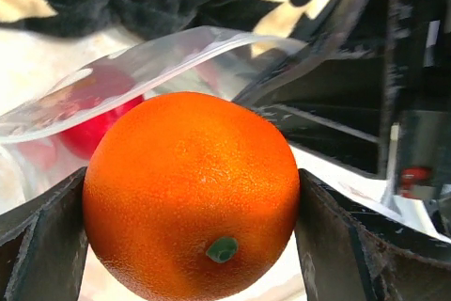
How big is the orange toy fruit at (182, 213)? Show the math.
True size: about 6.6 cm
Edges: (141, 296), (236, 105)
Size in pixels = sqrt((236 - 141)^2 + (296 - 105)^2) = 213 px
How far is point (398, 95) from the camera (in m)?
0.116
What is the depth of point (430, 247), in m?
0.071
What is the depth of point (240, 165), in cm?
10.6
